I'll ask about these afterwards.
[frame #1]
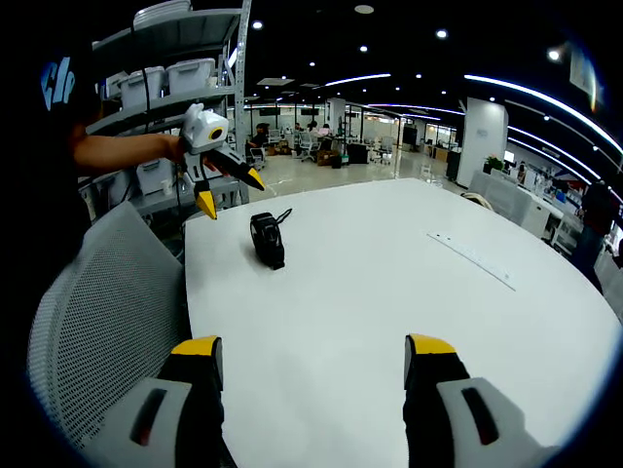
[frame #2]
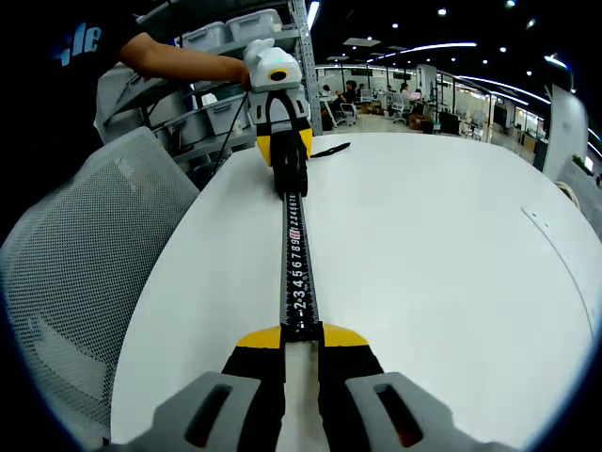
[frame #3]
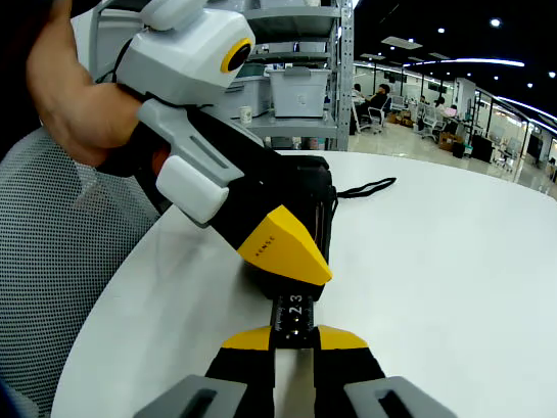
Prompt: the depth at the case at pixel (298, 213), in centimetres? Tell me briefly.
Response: Roughly 11.8 centimeters from the viewpoint.

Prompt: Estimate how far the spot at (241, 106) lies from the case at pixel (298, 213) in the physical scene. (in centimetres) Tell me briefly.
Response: Somewhere around 111.1 centimeters.

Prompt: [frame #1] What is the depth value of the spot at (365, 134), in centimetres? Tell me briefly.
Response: 544.1 centimeters or so.

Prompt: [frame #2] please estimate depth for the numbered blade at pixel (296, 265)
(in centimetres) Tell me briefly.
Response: Roughly 16.1 centimeters from the viewpoint.

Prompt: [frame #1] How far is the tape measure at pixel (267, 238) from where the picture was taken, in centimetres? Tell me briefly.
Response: Close to 36.5 centimeters.

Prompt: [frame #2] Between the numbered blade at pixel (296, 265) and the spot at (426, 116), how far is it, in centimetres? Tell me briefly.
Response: roughly 512.4 centimeters

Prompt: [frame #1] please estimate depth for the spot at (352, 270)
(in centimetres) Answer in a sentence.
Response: The depth is 38.0 centimeters.

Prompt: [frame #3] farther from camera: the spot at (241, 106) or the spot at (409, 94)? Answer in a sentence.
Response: The spot at (409, 94), it's more distant.

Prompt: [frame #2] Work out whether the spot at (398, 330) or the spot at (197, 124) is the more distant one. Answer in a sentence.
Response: My answer is the spot at (197, 124).

